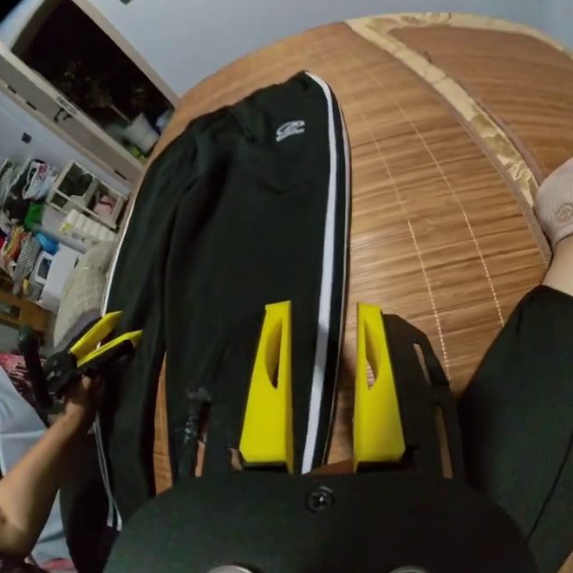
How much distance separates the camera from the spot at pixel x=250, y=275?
About 0.395 meters.

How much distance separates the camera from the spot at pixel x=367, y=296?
About 0.306 meters.

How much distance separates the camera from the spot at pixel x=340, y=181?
About 0.364 meters.

